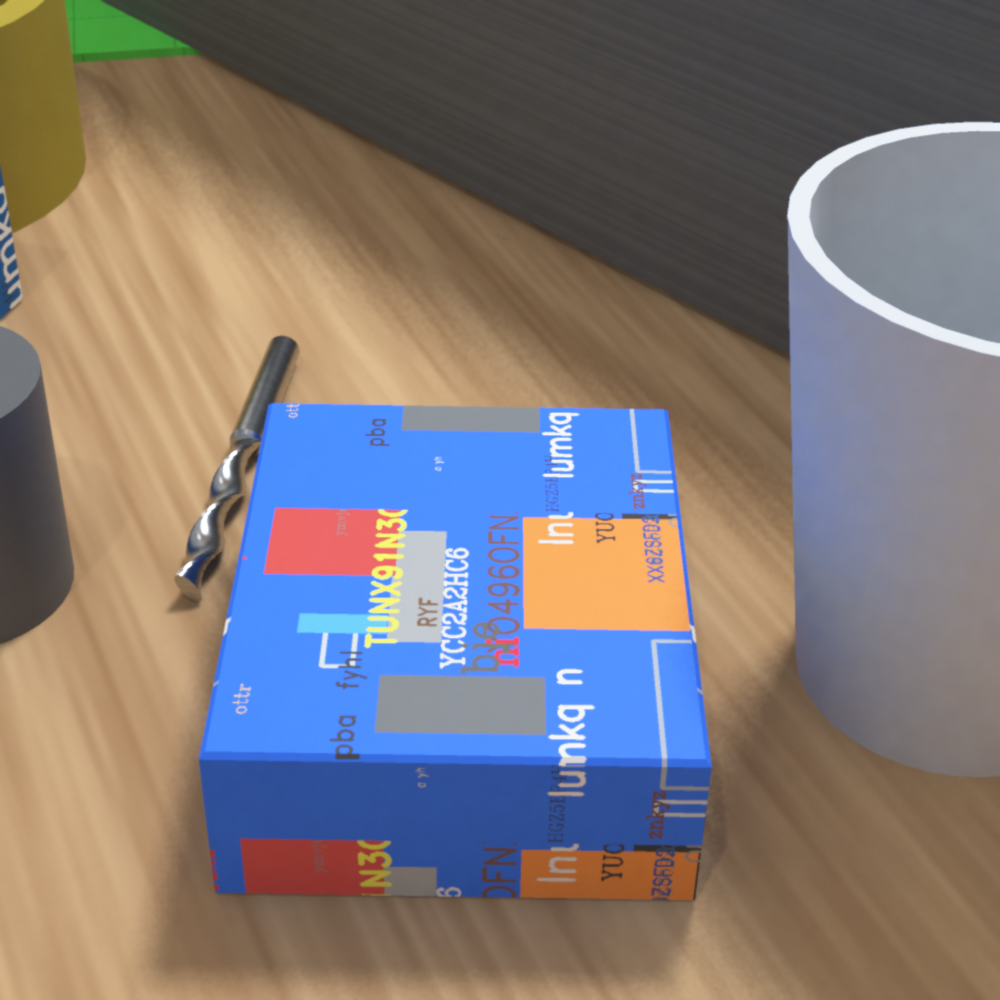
Measured from the camera, the box at pixel column 459, row 660 is 10.1 inches away.
As for the point at column 730, row 806 and the point at column 781, row 410, the farther away is the point at column 781, row 410.
Looking through the camera, the point at column 399, row 143 is about 17.4 inches away.
The point at column 99, row 50 is more remote from the camera than the point at column 636, row 257 by 3.8 inches.
The distance from the camera to the point at column 963, row 771 comes out to 10.9 inches.
distance from the point at column 636, row 257 to the box at pixel column 459, row 660 is roughly 6.4 inches
From the viewpoint of this photo, the point at column 211, row 664 is 11.7 inches away.
